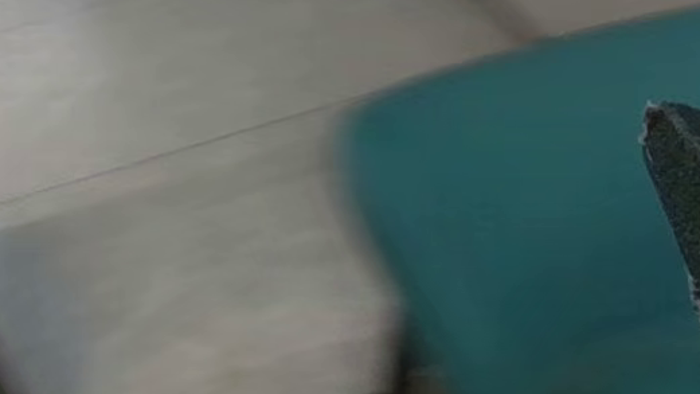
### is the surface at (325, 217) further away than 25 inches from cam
Yes

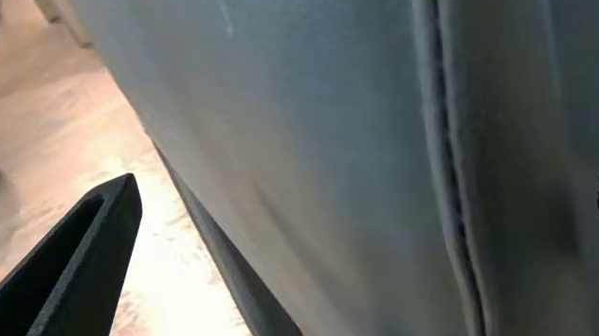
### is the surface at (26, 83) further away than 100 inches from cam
No

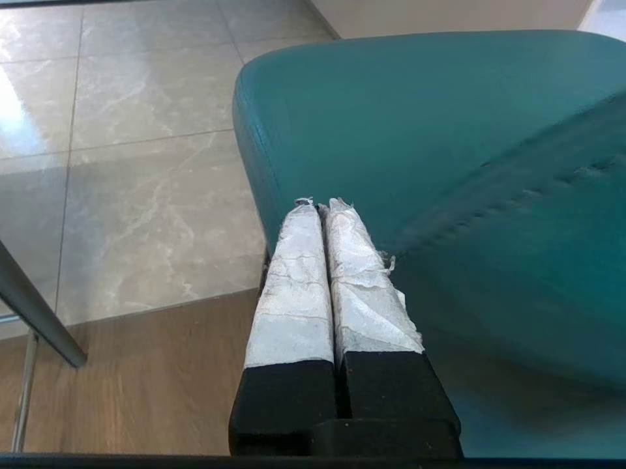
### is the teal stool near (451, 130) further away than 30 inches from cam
No

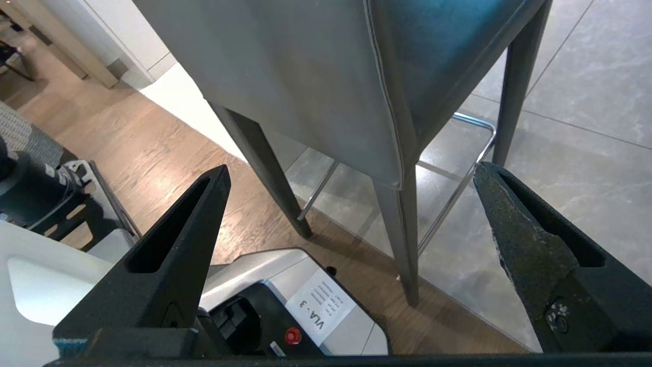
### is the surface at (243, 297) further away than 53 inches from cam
No

